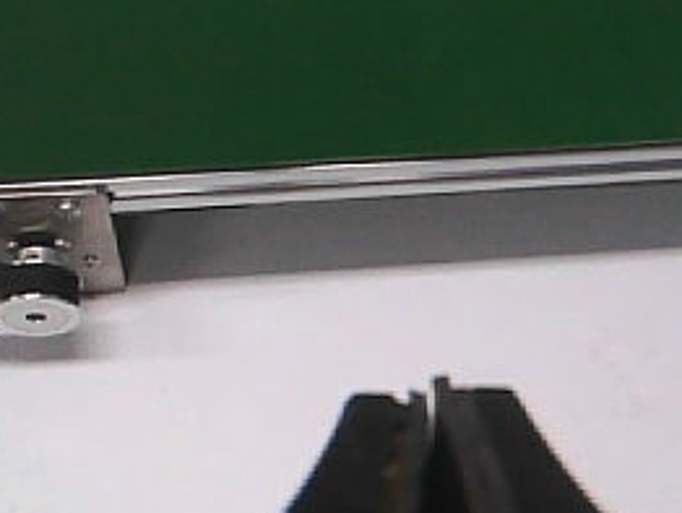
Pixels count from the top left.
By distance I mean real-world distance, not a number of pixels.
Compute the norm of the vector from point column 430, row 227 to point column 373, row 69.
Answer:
7.6 cm.
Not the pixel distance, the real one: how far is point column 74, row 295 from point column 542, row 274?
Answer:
16.4 cm.
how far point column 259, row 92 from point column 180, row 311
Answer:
8.7 cm.
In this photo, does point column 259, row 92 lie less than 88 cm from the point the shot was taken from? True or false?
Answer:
True.
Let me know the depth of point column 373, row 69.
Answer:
41.5 cm.
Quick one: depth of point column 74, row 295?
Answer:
41.1 cm.
